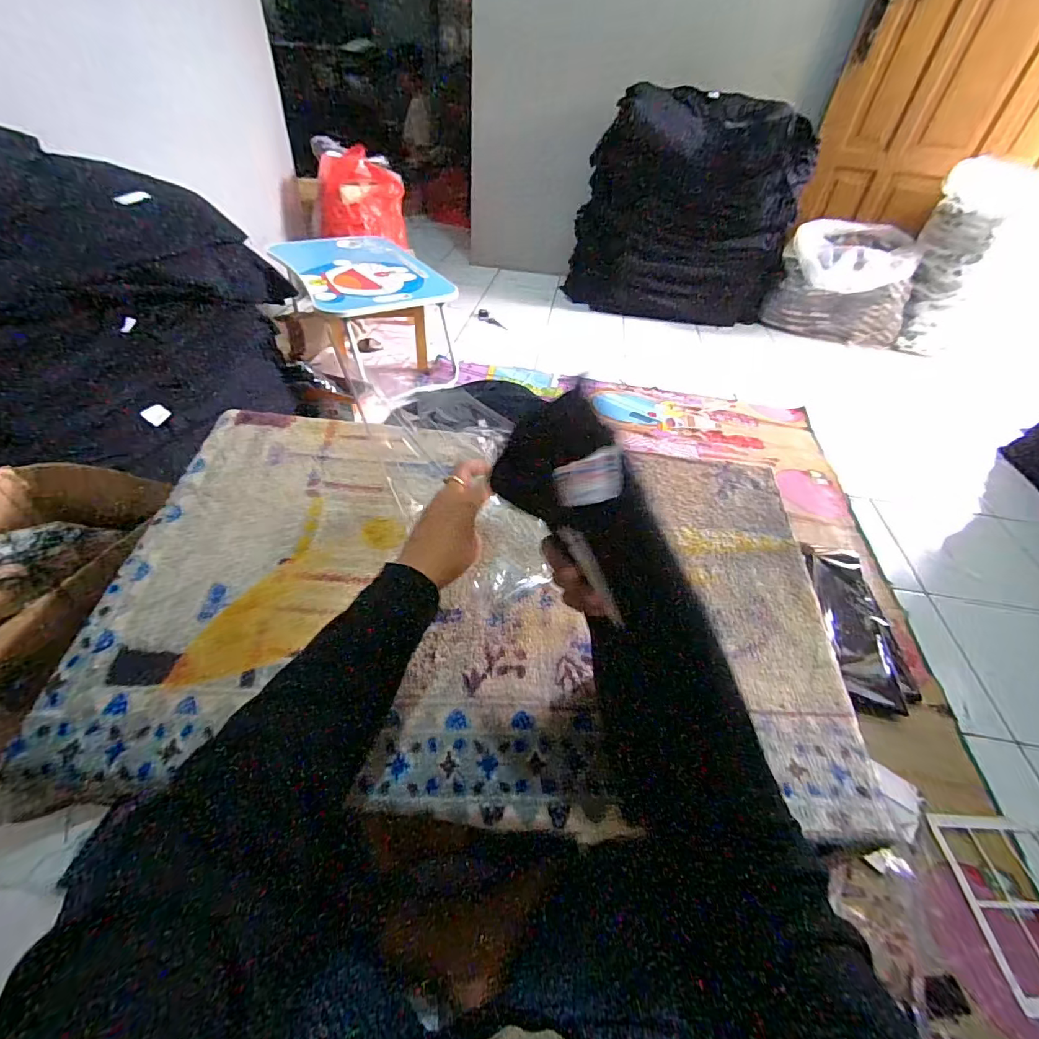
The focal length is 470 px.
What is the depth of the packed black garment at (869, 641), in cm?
91.2
